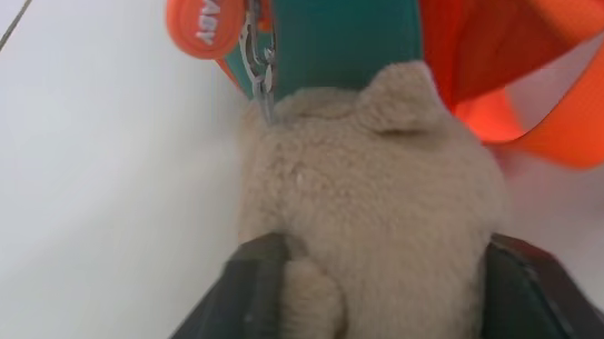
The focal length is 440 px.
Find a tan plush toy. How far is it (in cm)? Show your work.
Location: (385, 195)
Endpoints: (286, 274), (505, 212)
Span in the image = √((505 - 286)² + (274 - 212)²) = 228 px
Real span ≈ 4.5 cm
Depth = focal length × real span / span in the image = 440 × 4.5 / 228 = 8.7 cm
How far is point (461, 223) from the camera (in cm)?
8.4
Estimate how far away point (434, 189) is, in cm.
8.6
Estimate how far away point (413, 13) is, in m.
0.091
